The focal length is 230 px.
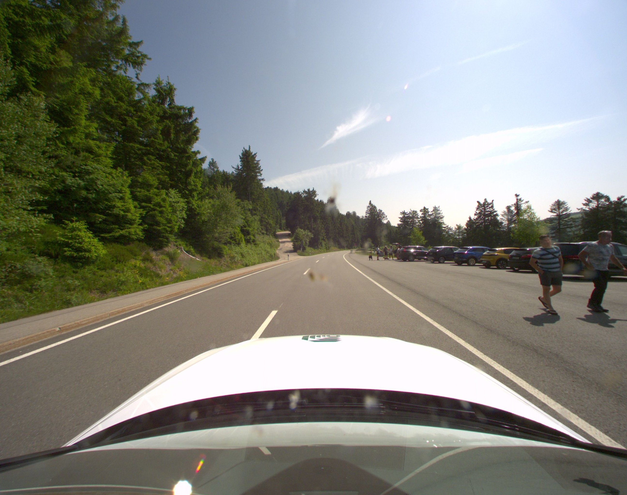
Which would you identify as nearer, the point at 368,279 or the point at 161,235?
the point at 368,279

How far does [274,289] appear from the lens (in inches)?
341

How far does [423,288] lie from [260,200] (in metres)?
64.3

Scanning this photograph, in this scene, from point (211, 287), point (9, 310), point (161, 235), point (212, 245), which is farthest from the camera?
point (212, 245)

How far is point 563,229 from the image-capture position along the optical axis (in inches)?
2833

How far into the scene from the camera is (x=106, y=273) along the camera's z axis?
30.1 ft

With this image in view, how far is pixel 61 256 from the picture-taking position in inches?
319

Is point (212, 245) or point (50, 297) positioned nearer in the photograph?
point (50, 297)

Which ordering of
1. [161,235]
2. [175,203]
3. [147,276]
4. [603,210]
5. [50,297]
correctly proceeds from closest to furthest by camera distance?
[50,297], [147,276], [161,235], [175,203], [603,210]

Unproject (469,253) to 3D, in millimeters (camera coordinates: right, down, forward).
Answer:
(11906, 573, 18468)

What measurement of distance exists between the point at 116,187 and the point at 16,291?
6.94 metres

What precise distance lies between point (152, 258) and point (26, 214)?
624 centimetres

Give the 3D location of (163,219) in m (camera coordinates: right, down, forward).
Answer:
(-9.44, -1.61, 14.35)

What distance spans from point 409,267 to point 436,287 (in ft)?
27.5

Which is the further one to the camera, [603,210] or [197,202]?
[603,210]

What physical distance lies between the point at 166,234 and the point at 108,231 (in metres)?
3.17

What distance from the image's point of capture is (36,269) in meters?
6.96

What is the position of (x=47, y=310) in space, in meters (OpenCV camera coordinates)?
(-7.33, 1.74, 6.35)

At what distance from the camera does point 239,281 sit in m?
11.6

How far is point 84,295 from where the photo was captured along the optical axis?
770cm

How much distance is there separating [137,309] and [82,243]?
490 centimetres

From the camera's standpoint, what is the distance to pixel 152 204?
1407cm

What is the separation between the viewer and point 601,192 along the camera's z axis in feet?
191
